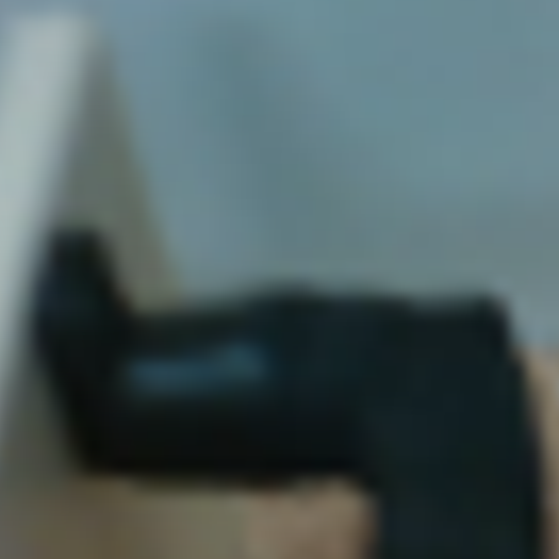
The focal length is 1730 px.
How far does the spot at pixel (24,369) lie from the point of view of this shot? approx. 27.6 centimeters
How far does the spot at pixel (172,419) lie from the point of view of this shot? approx. 28.7 centimeters
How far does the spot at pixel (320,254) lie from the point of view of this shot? approx. 49.2 centimeters
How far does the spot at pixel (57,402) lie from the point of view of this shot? approx. 29.0 centimeters
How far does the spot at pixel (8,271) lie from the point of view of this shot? approx. 28.1 centimeters
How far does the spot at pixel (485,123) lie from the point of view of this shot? approx. 45.6 centimeters
